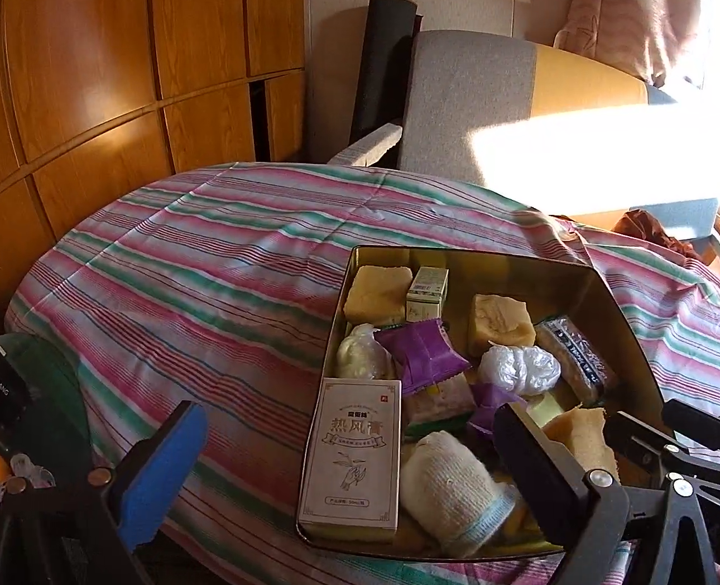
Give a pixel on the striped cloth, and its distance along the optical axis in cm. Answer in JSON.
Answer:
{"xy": [184, 274], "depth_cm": 38.3}

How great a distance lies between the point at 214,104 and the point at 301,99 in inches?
19.03

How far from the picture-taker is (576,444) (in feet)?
0.543

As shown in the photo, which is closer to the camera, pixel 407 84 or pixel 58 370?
pixel 58 370

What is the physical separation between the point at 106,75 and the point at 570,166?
4.036ft

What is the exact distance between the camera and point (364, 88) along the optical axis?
3.338 ft

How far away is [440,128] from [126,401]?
1.023 m

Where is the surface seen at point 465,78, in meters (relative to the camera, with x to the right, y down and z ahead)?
(0.318, -0.636, 0.844)

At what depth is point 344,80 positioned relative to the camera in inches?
46.77

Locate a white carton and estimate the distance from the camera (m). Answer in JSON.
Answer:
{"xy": [351, 454], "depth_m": 0.176}

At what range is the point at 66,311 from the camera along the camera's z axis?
319mm

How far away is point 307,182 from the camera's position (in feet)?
1.890

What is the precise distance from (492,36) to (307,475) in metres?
1.147

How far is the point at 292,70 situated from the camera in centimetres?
112.5

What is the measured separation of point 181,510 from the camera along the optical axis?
183mm

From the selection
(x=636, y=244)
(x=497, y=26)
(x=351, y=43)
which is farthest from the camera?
(x=351, y=43)

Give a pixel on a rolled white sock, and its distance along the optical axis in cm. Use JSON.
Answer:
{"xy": [452, 487], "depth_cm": 16.3}

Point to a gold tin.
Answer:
(469, 248)

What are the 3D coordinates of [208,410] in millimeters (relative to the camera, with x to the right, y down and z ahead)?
(-122, 95, 247)

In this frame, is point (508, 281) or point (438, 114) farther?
point (438, 114)

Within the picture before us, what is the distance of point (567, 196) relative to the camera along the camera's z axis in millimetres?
881
